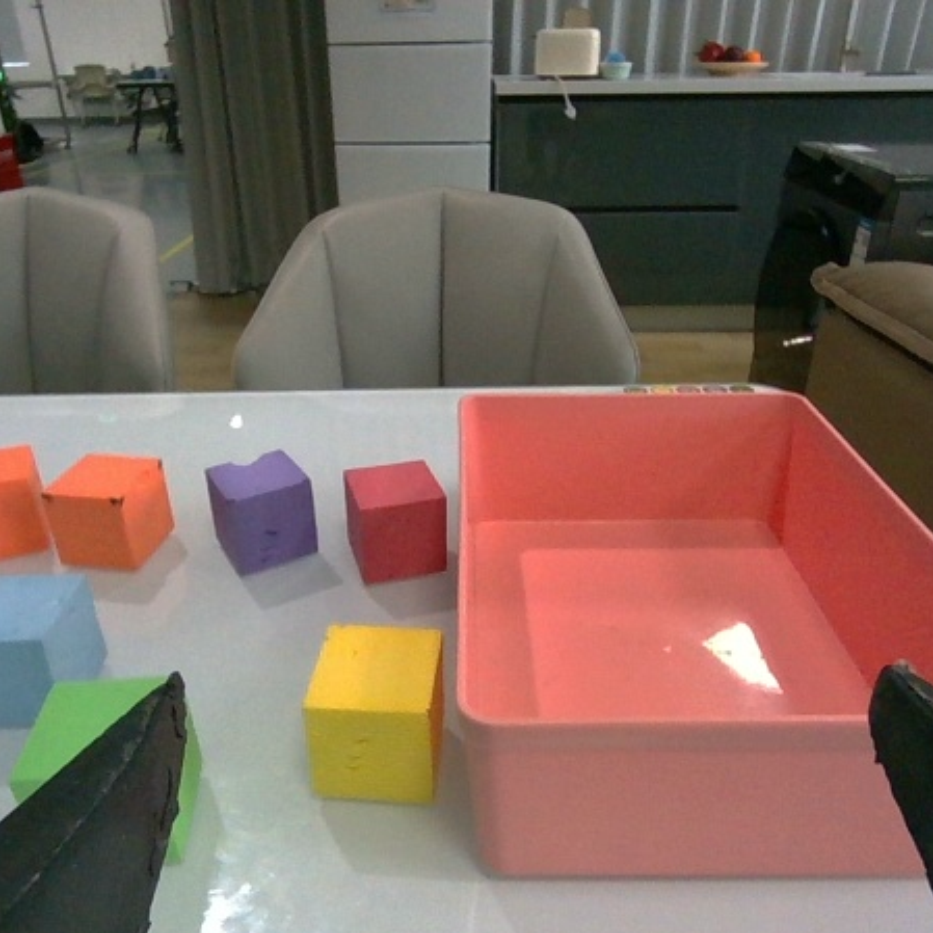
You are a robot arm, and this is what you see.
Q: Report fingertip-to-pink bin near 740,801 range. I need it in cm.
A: 28.3
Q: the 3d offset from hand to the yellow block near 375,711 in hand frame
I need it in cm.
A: 3.3 left, 20.0 down, 20.5 forward
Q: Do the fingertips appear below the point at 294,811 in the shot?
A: no
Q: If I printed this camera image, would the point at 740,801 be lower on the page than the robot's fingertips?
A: yes
